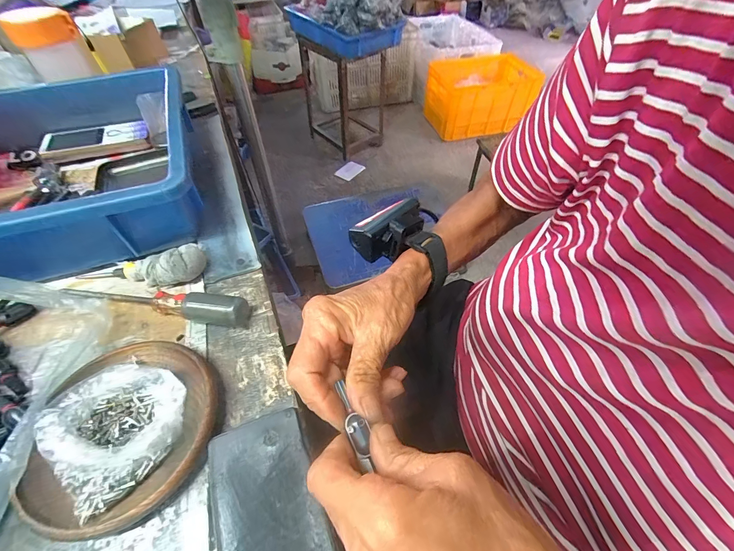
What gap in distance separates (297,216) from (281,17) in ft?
4.829

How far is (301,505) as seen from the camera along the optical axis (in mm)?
188

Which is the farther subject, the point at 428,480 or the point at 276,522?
the point at 276,522

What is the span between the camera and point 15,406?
0.735ft

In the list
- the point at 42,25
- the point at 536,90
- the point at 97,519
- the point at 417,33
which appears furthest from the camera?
the point at 417,33

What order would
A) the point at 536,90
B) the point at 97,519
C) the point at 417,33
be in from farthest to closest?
the point at 417,33 > the point at 536,90 > the point at 97,519

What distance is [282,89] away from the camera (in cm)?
208.8

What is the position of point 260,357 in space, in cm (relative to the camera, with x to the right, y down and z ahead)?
(-8.4, 6.5, 25.9)

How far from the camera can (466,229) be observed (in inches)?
12.01

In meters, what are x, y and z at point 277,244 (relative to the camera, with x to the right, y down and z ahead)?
(-0.281, -0.098, 1.034)

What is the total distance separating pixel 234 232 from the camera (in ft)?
1.102

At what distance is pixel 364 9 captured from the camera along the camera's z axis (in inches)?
42.99

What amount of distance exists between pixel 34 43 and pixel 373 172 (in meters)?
1.224

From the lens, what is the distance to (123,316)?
0.923 feet

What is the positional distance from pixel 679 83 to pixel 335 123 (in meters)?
1.807

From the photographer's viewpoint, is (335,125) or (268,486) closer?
(268,486)

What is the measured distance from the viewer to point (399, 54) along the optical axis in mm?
1731

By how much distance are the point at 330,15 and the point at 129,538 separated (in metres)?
1.464

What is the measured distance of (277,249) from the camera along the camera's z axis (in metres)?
1.032

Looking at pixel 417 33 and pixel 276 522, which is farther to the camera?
pixel 417 33

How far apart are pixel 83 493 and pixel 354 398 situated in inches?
6.36

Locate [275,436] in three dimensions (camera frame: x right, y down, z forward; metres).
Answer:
(-0.059, 0.104, 0.210)

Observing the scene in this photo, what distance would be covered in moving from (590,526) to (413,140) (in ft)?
5.554
